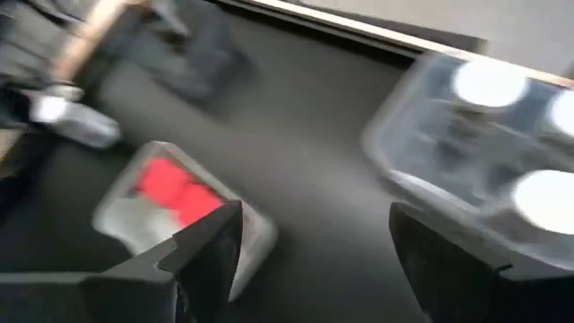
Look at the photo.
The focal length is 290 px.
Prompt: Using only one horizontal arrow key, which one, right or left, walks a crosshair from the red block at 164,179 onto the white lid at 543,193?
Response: right

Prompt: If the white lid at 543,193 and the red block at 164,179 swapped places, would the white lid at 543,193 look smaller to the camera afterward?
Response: yes

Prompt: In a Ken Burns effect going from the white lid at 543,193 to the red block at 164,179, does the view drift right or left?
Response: left

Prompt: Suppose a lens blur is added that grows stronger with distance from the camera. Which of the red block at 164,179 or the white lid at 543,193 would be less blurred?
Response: the white lid

